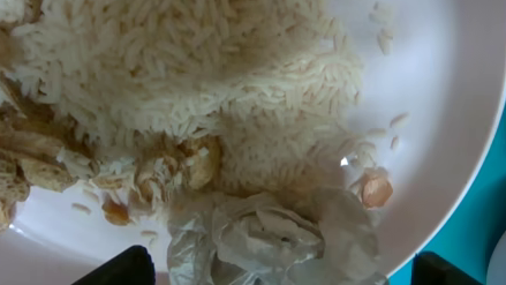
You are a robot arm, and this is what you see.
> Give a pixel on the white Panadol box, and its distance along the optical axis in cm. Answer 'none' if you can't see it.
none
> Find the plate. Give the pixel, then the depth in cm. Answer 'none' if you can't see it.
[455, 62], 10 cm
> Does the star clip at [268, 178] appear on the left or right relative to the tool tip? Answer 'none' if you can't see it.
none
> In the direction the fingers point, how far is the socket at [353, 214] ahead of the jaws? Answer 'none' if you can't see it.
none
